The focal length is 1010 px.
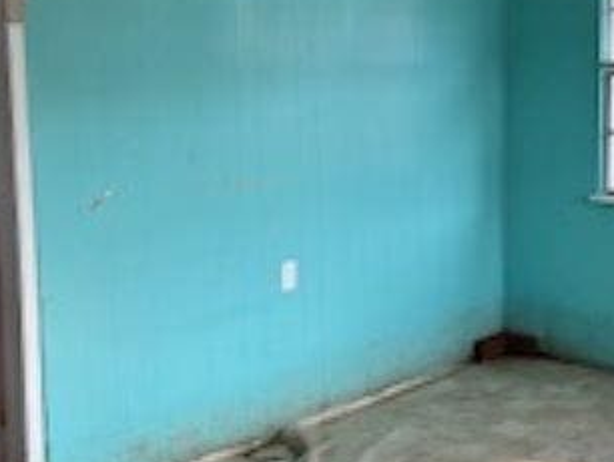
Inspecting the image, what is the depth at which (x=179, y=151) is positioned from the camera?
372cm

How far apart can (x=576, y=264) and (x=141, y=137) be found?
2.35m

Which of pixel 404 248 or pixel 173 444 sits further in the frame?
pixel 404 248

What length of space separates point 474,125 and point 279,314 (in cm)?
148

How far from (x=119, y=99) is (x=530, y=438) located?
2.06m

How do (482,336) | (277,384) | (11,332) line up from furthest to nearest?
(482,336), (277,384), (11,332)

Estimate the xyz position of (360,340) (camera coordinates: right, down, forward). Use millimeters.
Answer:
(240, 484, 4533)

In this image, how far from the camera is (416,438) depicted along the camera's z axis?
408 cm

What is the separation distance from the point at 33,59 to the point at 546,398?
2.61 meters

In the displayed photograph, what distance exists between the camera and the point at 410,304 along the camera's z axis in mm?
4755

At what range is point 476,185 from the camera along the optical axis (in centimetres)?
502

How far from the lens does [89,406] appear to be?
360cm

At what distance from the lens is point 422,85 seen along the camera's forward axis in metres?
4.64

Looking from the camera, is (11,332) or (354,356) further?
(354,356)

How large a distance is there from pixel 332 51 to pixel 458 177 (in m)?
1.08

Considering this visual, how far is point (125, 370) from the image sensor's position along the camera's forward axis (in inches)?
146

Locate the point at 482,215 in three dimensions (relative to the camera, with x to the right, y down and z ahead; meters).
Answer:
(0.89, -0.07, 5.08)

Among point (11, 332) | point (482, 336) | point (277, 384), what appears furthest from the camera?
point (482, 336)

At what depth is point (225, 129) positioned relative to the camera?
3859mm

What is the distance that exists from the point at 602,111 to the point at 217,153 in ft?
6.46

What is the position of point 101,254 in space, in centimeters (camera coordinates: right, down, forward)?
(-69, 7, 356)

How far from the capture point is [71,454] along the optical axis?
3.57 meters

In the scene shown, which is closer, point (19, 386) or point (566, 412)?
point (19, 386)
